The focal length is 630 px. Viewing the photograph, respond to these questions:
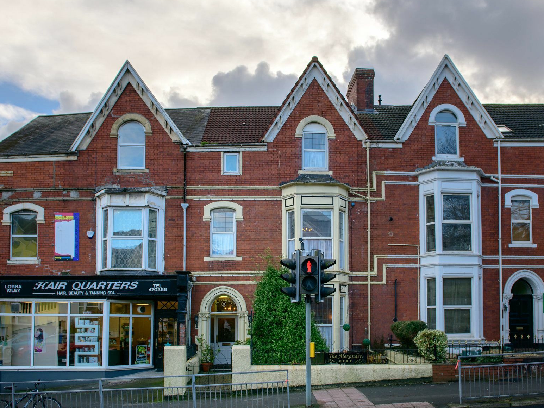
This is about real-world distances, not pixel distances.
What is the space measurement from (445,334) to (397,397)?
330 cm

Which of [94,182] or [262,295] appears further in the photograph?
[94,182]

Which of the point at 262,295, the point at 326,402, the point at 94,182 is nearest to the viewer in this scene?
the point at 326,402

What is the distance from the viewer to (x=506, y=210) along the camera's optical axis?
22631mm

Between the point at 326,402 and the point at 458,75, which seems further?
the point at 458,75

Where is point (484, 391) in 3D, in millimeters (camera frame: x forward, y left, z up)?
(15224, -5171, -4562)

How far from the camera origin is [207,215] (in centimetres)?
2241

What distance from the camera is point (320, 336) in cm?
1900

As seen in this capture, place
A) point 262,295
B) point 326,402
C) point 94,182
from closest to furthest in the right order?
1. point 326,402
2. point 262,295
3. point 94,182

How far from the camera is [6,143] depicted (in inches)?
954

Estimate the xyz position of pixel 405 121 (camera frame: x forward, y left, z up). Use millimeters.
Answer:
(22516, -4798, 2971)

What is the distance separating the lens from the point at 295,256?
14.4 metres

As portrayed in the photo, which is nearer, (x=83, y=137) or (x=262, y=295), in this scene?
(x=262, y=295)

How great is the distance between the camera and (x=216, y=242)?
73.7ft

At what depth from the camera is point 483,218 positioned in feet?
73.7

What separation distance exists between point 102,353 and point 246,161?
26.9ft

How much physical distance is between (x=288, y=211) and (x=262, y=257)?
187 cm

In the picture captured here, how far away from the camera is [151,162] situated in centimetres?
2263

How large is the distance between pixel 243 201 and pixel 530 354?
34.9 feet

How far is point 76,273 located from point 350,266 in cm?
956

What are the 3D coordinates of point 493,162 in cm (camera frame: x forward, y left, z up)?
(2279, -812, 154)

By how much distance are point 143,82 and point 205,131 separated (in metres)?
2.93

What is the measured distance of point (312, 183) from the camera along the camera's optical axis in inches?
848
